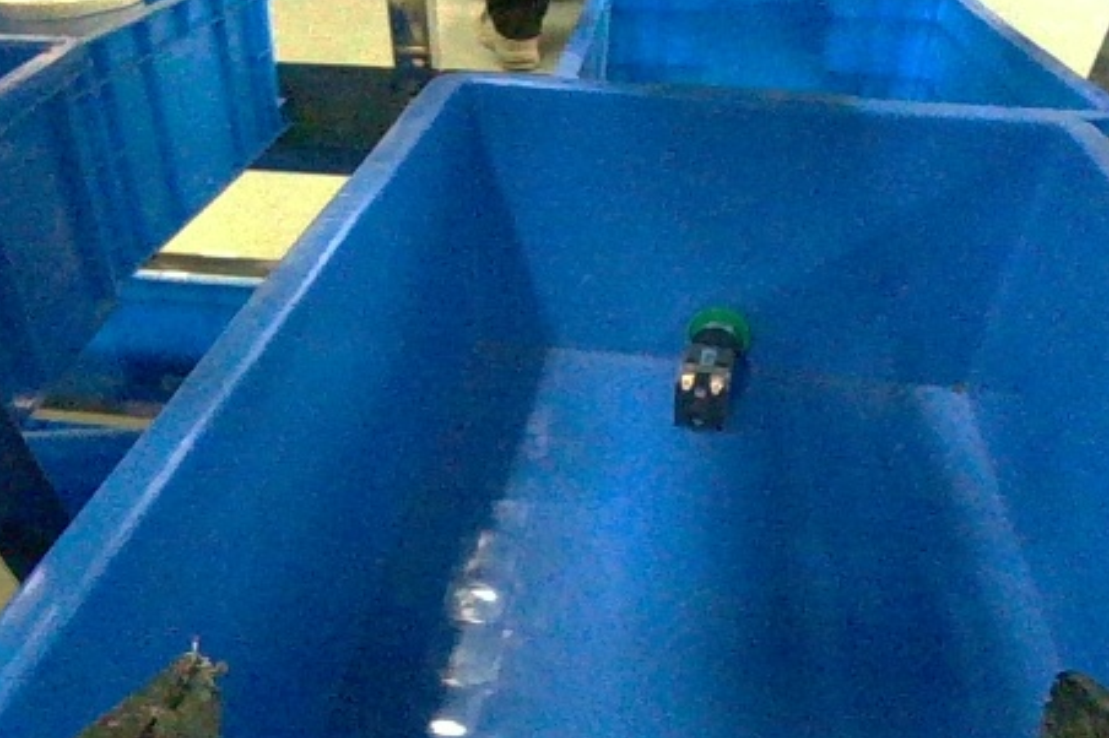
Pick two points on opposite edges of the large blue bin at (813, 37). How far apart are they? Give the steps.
Physical span ≈ 34.2 cm
Edge pixels: (583, 15), (1059, 62)
Apparent span = √((1059 - 583)² + (62 - 15)²) = 478 px
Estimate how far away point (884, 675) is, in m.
0.44
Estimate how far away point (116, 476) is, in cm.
26.4
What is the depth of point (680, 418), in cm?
57.6
